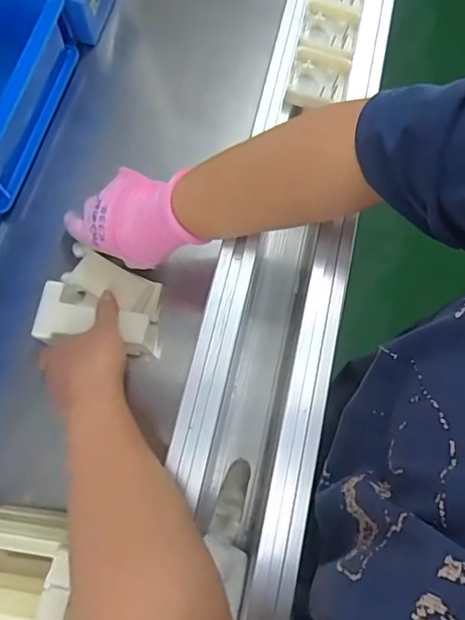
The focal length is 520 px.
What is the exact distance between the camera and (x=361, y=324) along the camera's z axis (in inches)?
49.80

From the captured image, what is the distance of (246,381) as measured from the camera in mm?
519

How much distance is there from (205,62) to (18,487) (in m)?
0.528

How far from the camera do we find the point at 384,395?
0.994ft

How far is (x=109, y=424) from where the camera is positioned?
13.90 inches

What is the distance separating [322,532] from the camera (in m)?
0.326

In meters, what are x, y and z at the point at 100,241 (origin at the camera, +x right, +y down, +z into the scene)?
(-0.115, -0.062, 0.458)

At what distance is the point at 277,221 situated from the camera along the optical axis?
1.219 ft

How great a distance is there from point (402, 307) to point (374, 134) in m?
0.983

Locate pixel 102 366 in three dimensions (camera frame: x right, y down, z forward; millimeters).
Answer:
(-96, 40, 396)

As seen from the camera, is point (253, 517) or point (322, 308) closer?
point (322, 308)

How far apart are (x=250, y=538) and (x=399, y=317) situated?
2.888 ft

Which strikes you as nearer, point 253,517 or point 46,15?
point 253,517

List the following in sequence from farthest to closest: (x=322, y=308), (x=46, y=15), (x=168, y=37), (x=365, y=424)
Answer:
(x=168, y=37), (x=46, y=15), (x=322, y=308), (x=365, y=424)

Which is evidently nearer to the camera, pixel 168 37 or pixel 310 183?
pixel 310 183

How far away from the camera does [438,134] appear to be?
27.0cm

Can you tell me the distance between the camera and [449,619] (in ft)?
0.638

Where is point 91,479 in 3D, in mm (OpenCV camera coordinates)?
(-83, 99, 325)

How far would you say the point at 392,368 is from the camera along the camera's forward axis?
11.56 inches

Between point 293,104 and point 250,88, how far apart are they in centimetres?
19.0

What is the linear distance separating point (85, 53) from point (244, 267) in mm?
402

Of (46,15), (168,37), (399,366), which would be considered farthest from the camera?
(168,37)

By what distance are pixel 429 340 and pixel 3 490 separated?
47.6 centimetres
